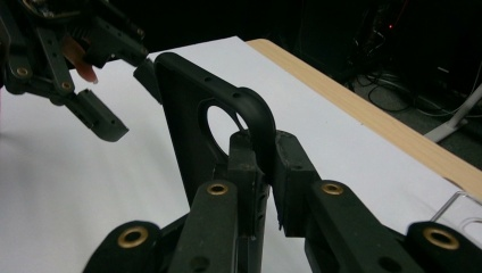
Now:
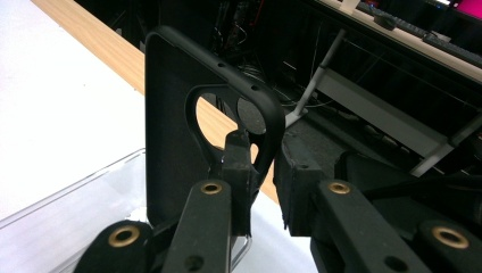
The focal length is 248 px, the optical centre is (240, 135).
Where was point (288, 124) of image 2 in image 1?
[437, 137]
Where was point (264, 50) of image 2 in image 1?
[406, 54]
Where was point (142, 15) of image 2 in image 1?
[284, 34]
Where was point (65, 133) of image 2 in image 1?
[337, 164]
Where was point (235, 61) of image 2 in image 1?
[370, 68]
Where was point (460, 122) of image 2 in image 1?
out of view
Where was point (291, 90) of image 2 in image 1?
[442, 97]
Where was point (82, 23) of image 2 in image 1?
[289, 63]
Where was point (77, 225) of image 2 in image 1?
hidden
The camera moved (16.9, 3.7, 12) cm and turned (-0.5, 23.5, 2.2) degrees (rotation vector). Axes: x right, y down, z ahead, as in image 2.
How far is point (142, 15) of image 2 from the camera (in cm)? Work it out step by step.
Same point in image 1: (284, 34)
Lens distortion: small
With the camera's turn undone = (284, 34) rotated by (0.5, -23.5, -2.2) degrees = (177, 30)
Shift in x = 177 - 142 = 35 px
Pixels from centre = 177 - 240 = -63 px
Depth = (focal length * move right - pixels from centre * move ahead) / shift = (248 * 16.9 - (-63) * 12) / 35 = (4191.2 - (-756)) / 35 = 4947.2 / 35 = 141.3 cm
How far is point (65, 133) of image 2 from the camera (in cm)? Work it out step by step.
Same point in image 1: (337, 164)
Lens distortion: small
With the camera's turn undone = (337, 164) rotated by (0.5, -23.5, -2.2) degrees = (232, 158)
Shift in x = 232 - 65 = 167 px
Pixels from centre = 232 - 240 = -8 px
Depth = (focal length * move right - pixels from centre * move ahead) / shift = (248 * 16.9 - (-8) * 12) / 167 = (4191.2 - (-96)) / 167 = 4287.2 / 167 = 25.7 cm
